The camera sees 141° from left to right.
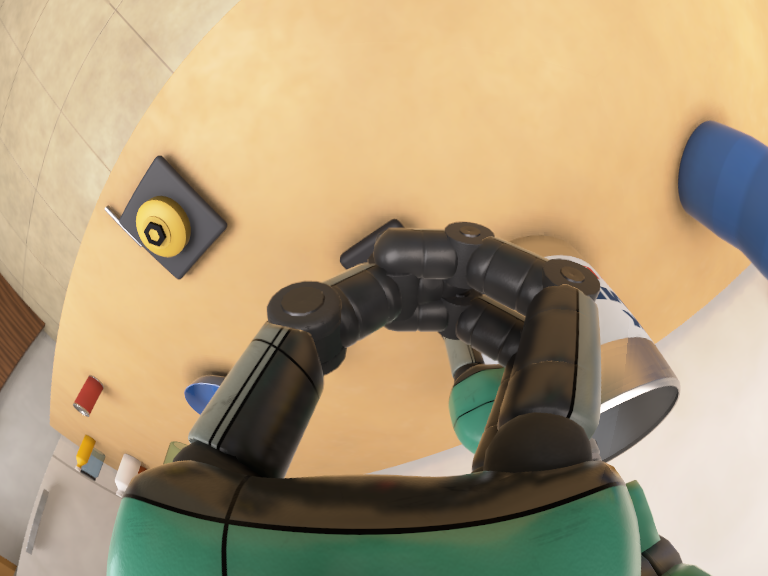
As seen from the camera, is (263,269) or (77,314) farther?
(77,314)

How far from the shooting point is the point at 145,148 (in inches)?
11.83

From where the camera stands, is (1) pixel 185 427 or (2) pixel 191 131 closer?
(2) pixel 191 131

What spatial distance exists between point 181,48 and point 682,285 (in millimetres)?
1761

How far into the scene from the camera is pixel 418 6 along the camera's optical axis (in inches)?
9.20

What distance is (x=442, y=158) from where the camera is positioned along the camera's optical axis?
0.343m

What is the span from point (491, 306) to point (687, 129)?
55.6 cm

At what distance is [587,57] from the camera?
0.253m

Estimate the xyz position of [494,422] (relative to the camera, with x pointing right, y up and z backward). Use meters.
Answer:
(0.027, -0.033, -0.070)

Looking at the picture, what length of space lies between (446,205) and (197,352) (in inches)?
20.61

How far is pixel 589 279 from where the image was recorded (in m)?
0.072

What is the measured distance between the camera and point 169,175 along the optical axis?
310 mm

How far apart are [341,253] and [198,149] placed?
0.236 m

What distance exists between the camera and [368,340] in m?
0.518

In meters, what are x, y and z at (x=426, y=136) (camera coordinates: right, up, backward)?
(0.048, 0.173, -0.326)

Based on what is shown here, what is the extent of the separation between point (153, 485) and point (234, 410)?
0.024 metres

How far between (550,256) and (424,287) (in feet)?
1.078

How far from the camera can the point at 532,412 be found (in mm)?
45

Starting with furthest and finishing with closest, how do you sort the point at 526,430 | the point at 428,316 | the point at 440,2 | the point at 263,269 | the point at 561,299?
the point at 263,269 → the point at 440,2 → the point at 428,316 → the point at 561,299 → the point at 526,430

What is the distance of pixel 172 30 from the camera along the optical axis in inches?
28.45

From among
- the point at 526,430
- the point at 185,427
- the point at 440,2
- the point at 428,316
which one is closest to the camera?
the point at 526,430

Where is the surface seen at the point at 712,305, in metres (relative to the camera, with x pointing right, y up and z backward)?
(0.951, -0.051, -0.544)

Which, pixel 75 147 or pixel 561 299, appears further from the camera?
pixel 75 147
